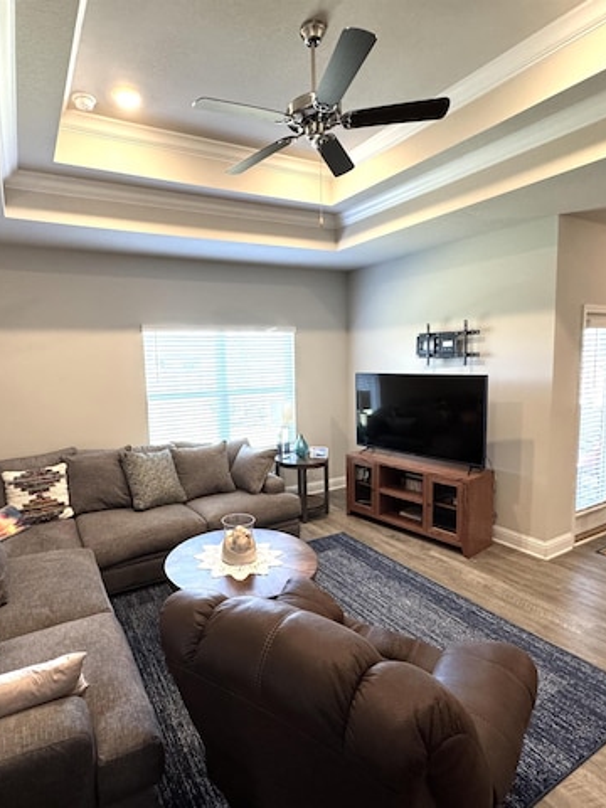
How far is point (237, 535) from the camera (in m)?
2.439
